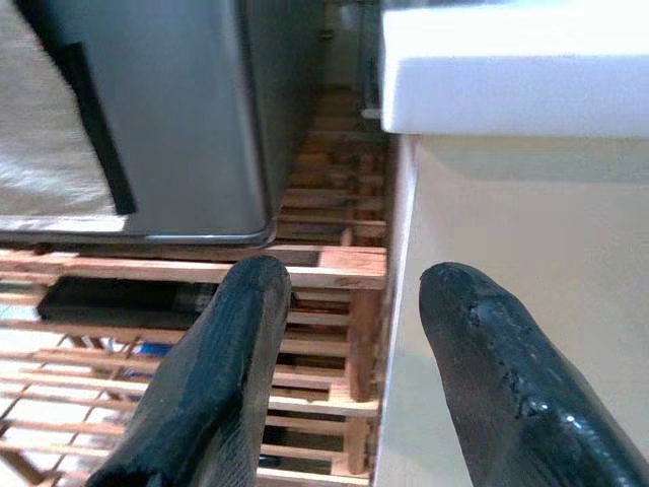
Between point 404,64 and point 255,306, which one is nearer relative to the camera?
point 255,306

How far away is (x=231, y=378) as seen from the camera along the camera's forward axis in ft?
0.19

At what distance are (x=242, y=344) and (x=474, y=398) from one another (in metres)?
0.04

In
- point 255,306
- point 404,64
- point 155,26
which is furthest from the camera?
point 155,26

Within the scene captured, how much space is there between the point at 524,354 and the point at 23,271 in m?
0.39

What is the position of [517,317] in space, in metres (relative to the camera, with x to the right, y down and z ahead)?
(0.032, 0.013, 0.069)

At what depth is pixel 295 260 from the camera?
34.1 cm

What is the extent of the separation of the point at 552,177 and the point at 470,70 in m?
0.07

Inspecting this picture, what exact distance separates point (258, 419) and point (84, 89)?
27.2 centimetres

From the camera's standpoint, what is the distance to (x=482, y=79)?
0.16 m

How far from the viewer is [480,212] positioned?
0.691 ft

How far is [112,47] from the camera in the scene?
9.78 inches

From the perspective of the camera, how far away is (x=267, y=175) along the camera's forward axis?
12.54 inches

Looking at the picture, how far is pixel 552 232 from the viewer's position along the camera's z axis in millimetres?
212

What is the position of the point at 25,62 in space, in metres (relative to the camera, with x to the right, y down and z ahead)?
(-0.185, -0.109, 0.254)

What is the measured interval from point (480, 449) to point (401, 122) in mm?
139

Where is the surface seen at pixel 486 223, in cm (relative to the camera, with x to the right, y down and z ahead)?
(8.4, -0.8, 21.4)

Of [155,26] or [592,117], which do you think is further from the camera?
[155,26]

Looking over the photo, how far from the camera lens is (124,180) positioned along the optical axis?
0.31 meters

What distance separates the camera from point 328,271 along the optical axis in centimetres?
32.8

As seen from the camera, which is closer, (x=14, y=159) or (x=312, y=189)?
(x=14, y=159)

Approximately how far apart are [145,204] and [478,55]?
0.26m

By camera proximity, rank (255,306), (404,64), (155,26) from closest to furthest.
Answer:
(255,306)
(404,64)
(155,26)
